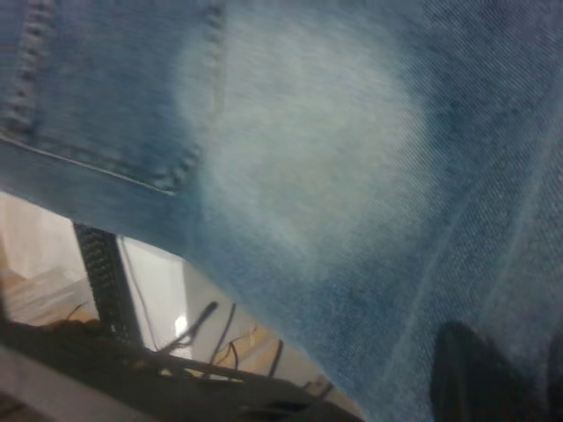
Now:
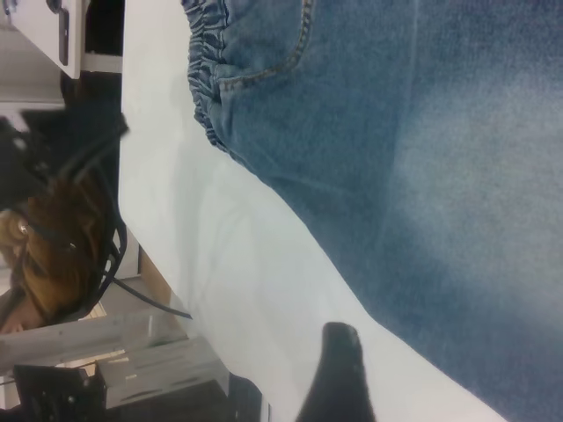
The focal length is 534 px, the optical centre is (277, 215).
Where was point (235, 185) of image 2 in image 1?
out of view
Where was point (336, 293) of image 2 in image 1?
out of view
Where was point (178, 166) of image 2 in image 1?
out of view
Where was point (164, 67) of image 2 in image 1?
out of view
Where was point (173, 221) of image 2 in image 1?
out of view
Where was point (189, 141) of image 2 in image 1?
out of view
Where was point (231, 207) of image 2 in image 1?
out of view
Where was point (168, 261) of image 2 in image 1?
out of view
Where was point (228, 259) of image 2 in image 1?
out of view
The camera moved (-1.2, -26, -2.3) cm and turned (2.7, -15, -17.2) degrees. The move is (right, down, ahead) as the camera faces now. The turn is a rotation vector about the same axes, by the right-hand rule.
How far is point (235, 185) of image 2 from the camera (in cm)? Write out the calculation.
Same point in image 1: out of view, so can't triangulate
Depth ≈ 52.6 cm
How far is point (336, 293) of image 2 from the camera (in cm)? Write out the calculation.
Same point in image 1: out of view, so can't triangulate
Depth ≈ 39.6 cm
